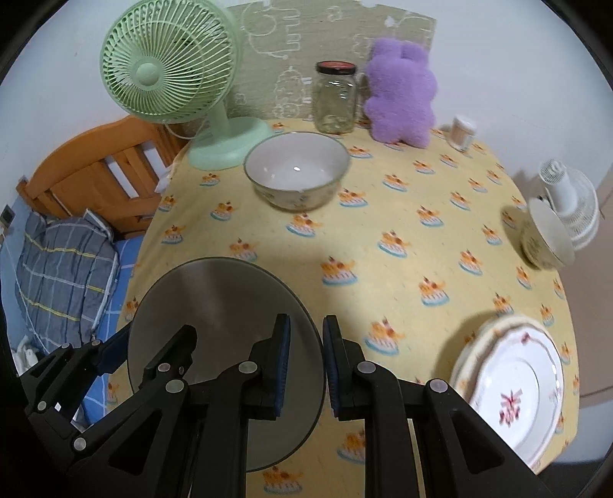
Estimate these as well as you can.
- the surface at 133,222 camera depth (centimetres): 69.3
- real distance the purple plush near 400,92 to the small container near 463,132 (centimetres): 17.2
- depth separation the purple plush near 400,92 to the small container near 463,132 (centimetres): 4.9
- the surface at 374,379 / the surface at 204,76 distance (centimetres): 32.0
